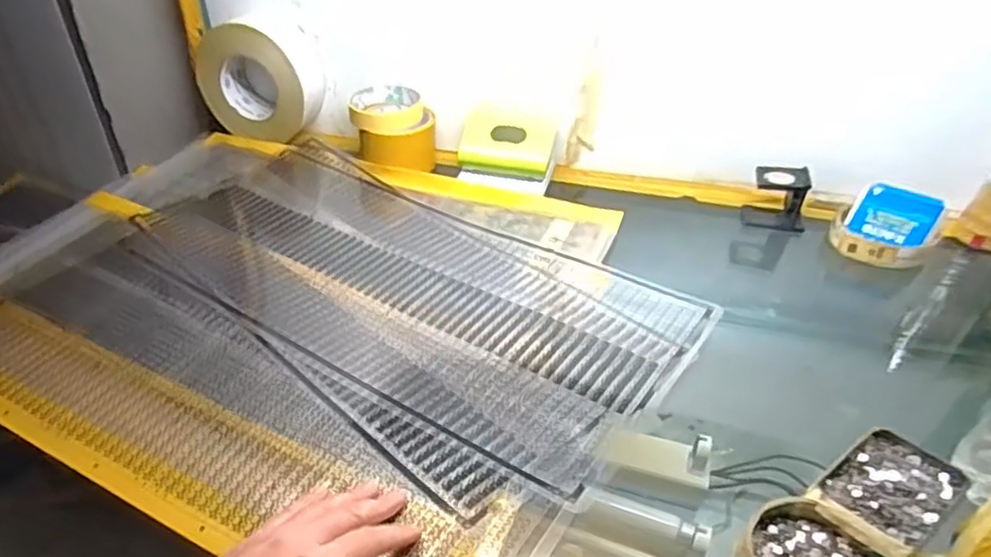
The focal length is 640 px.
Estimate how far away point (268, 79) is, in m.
0.755
